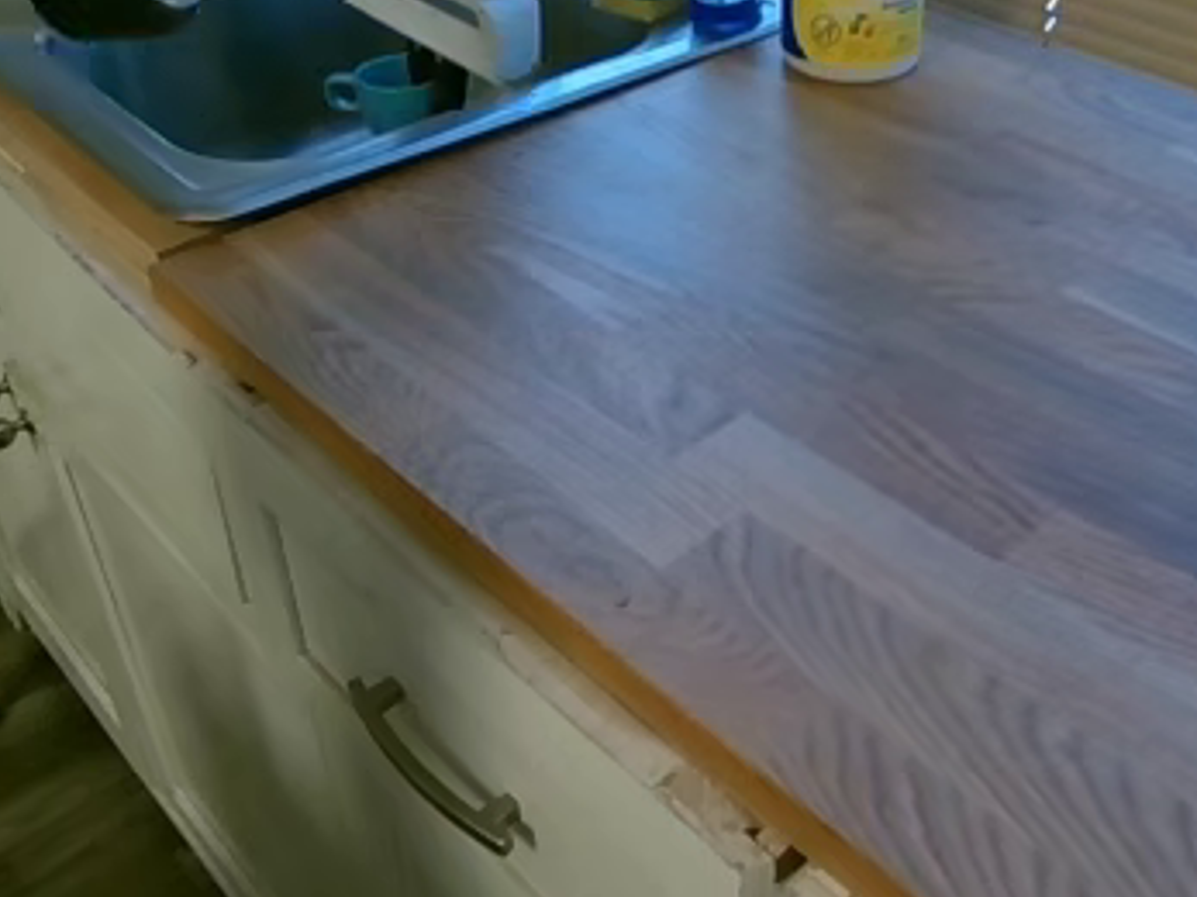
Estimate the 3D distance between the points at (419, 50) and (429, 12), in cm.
5.2
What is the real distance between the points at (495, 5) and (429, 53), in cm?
12.0
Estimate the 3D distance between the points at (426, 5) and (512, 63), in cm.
9.3
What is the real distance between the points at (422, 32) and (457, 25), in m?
0.05
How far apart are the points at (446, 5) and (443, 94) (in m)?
0.09
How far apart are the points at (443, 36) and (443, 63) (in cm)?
3.3
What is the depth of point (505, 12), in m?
0.99
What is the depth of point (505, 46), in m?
1.00
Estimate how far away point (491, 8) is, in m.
0.99
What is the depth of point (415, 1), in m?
1.05
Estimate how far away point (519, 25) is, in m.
1.01
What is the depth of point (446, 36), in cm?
104.7
